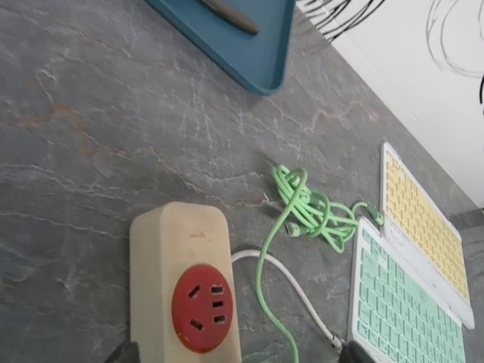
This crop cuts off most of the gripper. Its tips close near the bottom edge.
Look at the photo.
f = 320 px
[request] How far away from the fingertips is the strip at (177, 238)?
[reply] Looks like 2.7 inches.
